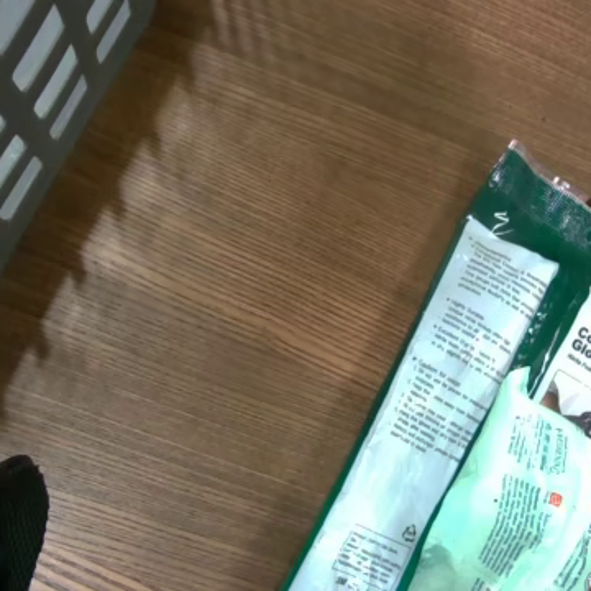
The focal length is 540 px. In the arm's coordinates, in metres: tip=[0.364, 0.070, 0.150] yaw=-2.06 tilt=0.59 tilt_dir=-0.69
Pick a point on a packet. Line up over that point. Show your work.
Packet: at (558, 288)
Going straight down, the gripper lands at: (277, 408)
Offset right in the picture ≈ 0.141 m
Offset up in the picture ≈ 0.060 m
Picture right, in the arm's axes = (cos(yaw), sin(yaw)) = (cos(-2.06), sin(-2.06)) = (-0.470, -0.883)
Picture up, in the arm's axes = (-sin(yaw), cos(yaw)) = (0.883, -0.470)
Move = offset right · picture right + offset up · picture up = 0.141 · (-0.470, -0.883) + 0.060 · (0.883, -0.470) = (-0.013, -0.153) m
Goal = tip + move = (0.364, 0.070) + (-0.013, -0.153) = (0.351, -0.083) m
Distance to move = √((-0.013)² + (-0.153)²) = 0.154 m
Lined up already (within 0.02 m)? 0.154 ≥ 0.02, so no
